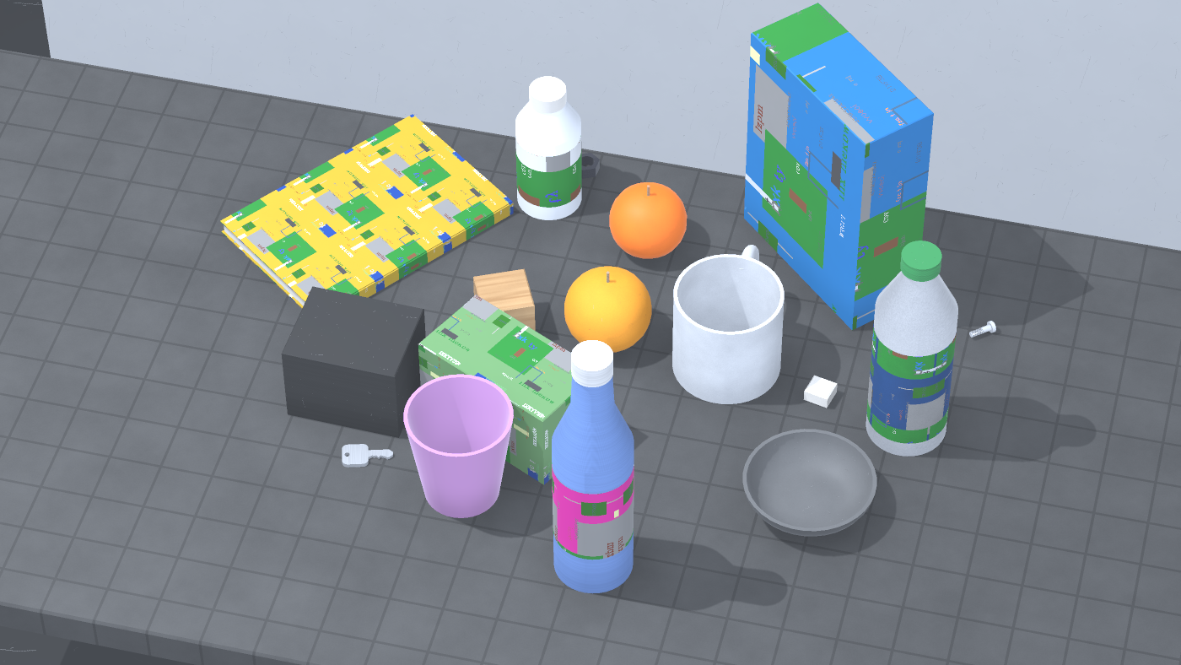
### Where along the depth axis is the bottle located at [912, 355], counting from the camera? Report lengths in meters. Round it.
The depth is 2.7 m.

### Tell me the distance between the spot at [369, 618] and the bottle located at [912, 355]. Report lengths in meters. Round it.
That's roughly 0.5 m.

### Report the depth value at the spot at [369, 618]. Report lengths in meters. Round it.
2.7 m, roughly.

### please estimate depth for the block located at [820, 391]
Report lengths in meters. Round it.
About 2.8 m from the camera.

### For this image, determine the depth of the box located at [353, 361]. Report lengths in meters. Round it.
The depth is 2.7 m.

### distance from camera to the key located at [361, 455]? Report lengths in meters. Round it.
Maybe 2.8 m.

